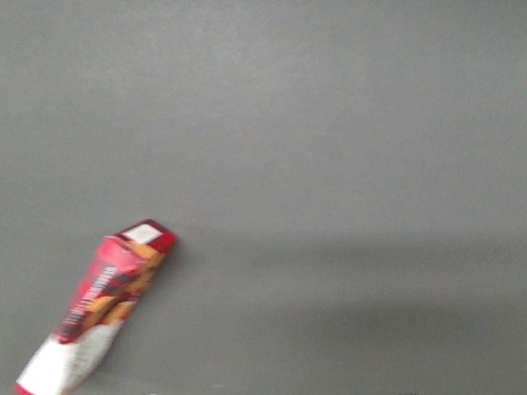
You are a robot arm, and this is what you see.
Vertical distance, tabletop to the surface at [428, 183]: 0.0 cm
